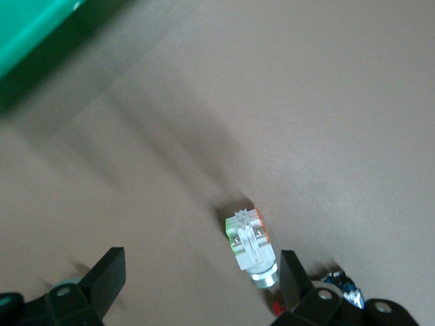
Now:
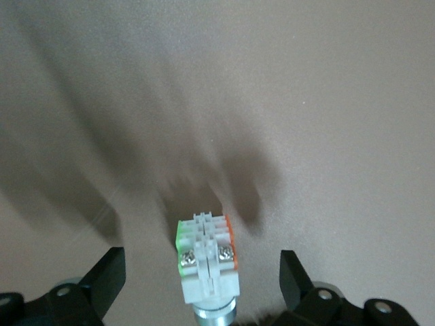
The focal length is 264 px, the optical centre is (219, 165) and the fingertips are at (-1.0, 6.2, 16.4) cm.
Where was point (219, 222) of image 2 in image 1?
[252, 213]
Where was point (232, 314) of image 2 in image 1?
[276, 274]
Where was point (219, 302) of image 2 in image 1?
[265, 266]
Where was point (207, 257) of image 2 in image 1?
[247, 236]
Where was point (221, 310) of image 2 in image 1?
[267, 271]
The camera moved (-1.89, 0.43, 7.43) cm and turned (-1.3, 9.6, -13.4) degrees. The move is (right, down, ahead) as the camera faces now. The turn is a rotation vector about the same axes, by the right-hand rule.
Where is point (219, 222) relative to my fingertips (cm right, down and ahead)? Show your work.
Same point in image 1: (252, 213)
Lens distortion: small
With the camera's turn undone = (252, 213) rotated by (1.3, -9.6, 13.4) degrees = (197, 208)
Parallax in x = 197 - 219 = -22 px
Pixels from centre = 197 - 219 = -22 px
Depth = (focal length * move right - pixels from centre * move ahead) / parallax = (264 * (-1.89) - (-22) * 7.43) / (-22) = (-498.96 - (-163.46)) / (-22) = -335.5 / (-22) = 15.2 cm
Right of the camera = (x - centre x) * depth / focal length = (219 - 219) * 15.2 / 264 = 0.0 cm
Down from the camera = (y - centre y) * depth / focal length = (222 - 165) * 15.2 / 264 = 3.3 cm
Offset = (right, down, depth) - fingertips = (0.0, 3.3, 15.2) - (-1.0, 6.2, 16.4) = (1.0, -2.9, -1.2) cm
Between the fingers? no
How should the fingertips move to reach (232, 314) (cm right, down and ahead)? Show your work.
Same point in image 1: (276, 274)
Lens distortion: small
With the camera's turn undone = (276, 274) rotated by (1.3, -9.6, 13.4) degrees = (206, 271)
Parallax in y = 271 - 314 = -43 px
Pixels from centre = 271 - 165 = 106 px
Depth = (focal length * move down - pixels from centre * move ahead) / parallax = (264 * 0.43 - 106 * 7.43) / (-43) = (113.52 - 787.58) / (-43) = -674.06 / (-43) = 15.7 cm
Right of the camera = (x - centre x) * depth / focal length = (232 - 219) * 15.7 / 264 = 0.8 cm
Down from the camera = (y - centre y) * depth / focal length = (314 - 165) * 15.7 / 264 = 8.9 cm
Offset = (right, down, depth) - fingertips = (0.8, 8.9, 15.7) - (-1.0, 6.2, 16.4) = (1.8, 2.7, -0.7) cm
Between the fingers? no
